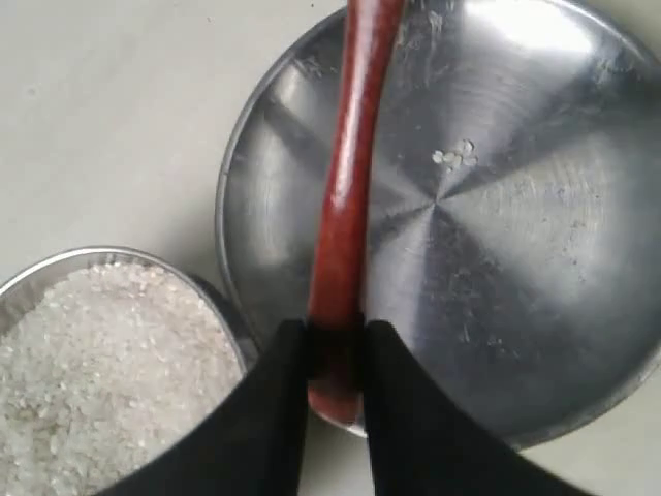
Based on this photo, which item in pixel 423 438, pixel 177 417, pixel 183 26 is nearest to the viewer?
pixel 423 438

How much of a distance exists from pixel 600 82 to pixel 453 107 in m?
0.059

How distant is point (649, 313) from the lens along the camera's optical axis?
18.8cm

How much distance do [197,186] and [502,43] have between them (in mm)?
161

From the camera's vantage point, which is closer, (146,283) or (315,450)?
(146,283)

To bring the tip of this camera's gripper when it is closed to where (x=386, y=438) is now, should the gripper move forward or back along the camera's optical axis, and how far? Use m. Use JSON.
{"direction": "back", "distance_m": 0.036}

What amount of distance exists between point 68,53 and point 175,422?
244 millimetres

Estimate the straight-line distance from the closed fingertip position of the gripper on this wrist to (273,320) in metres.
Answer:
0.109

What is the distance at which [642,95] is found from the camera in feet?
0.674

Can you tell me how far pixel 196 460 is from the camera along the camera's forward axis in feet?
0.217

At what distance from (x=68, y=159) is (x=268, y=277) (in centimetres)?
14.9

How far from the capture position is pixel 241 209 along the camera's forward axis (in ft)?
0.778

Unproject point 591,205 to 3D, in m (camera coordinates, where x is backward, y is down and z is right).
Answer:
(-0.208, -0.008, 0.106)

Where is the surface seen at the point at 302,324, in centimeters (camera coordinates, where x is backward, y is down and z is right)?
(-11.3, 2.2, -0.6)

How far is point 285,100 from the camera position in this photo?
0.244 meters

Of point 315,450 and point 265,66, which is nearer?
point 315,450

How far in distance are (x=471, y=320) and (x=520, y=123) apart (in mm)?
88

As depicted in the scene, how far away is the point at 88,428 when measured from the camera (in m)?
0.194

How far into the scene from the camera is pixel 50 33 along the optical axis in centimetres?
32.2

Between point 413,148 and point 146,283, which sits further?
point 413,148

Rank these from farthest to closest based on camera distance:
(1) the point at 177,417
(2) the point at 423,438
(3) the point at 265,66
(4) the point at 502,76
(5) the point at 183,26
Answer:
(5) the point at 183,26 → (3) the point at 265,66 → (4) the point at 502,76 → (1) the point at 177,417 → (2) the point at 423,438

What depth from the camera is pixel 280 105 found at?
243 mm

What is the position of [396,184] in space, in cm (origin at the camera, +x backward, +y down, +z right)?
(-23.4, -1.9, 3.1)

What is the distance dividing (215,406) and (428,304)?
0.098m

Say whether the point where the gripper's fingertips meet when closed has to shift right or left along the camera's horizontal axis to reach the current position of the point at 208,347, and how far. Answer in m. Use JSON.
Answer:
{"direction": "left", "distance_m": 0.043}

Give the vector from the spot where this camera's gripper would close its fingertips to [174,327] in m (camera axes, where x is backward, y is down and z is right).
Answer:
(-0.065, 0.005, -0.058)

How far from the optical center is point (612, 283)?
0.197 m
